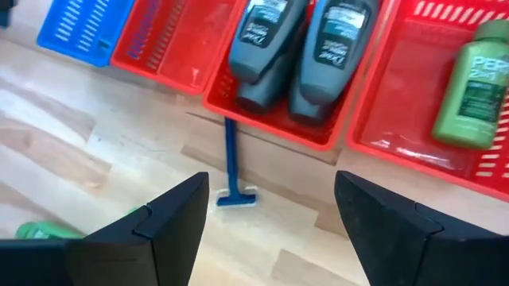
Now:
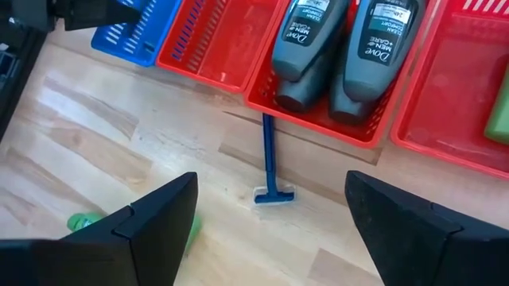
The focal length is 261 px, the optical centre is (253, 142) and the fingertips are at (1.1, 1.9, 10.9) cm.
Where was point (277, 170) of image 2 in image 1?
[239, 172]
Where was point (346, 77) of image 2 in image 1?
[302, 80]
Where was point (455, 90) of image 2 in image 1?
[408, 93]
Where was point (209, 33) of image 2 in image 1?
[169, 30]
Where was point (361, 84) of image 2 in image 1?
[317, 87]
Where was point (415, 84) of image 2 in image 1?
[368, 88]
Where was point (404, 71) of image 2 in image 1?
[358, 74]
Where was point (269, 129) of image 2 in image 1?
[231, 130]
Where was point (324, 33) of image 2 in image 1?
[281, 35]
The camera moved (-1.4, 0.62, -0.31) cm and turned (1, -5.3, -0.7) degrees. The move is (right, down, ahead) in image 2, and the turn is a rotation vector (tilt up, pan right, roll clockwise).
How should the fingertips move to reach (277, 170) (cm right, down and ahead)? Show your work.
Same point in image 1: (239, 172)
Lens distortion: small
Corrected for the turn = (239, 172) rotated by (-1, 5.3, 0.7) degrees = (263, 177)
Shift in x = 263 - 277 = -14 px
Pixels from centre = 263 - 253 = 10 px
Depth = (focal length * move right - pixels from centre * move ahead) / shift = (261 * (-1.4) - 10 * (-0.31)) / (-14) = (-365.4 - (-3.1)) / (-14) = -362.3 / (-14) = 25.9 cm
Right of the camera = (x - centre x) * depth / focal length = (277 - 253) * 25.9 / 261 = 2.4 cm
Down from the camera = (y - centre y) * depth / focal length = (170 - 142) * 25.9 / 261 = 2.8 cm
Offset = (right, down, depth) - fingertips = (2.4, 2.8, 25.9) - (1.1, 1.9, 10.9) = (1.3, 0.9, 15.0) cm
Between the fingers? no
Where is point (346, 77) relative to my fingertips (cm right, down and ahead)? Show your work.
Same point in image 1: (302, 80)
Lens distortion: small
Corrected for the turn = (302, 80) rotated by (-1, 5.3, 0.7) degrees = (328, 84)
Shift in x = 328 - 346 = -18 px
Pixels from centre = 328 - 253 = 75 px
Depth = (focal length * move right - pixels from centre * move ahead) / shift = (261 * (-1.4) - 75 * (-0.31)) / (-18) = (-365.4 - (-23.25)) / (-18) = -342.15 / (-18) = 19.0 cm
Right of the camera = (x - centre x) * depth / focal length = (346 - 253) * 19.0 / 261 = 6.8 cm
Down from the camera = (y - centre y) * depth / focal length = (77 - 142) * 19.0 / 261 = -4.7 cm
Offset = (right, down, depth) - fingertips = (6.8, -4.7, 19.0) - (1.1, 1.9, 10.9) = (5.7, -6.6, 8.1) cm
Between the fingers? no
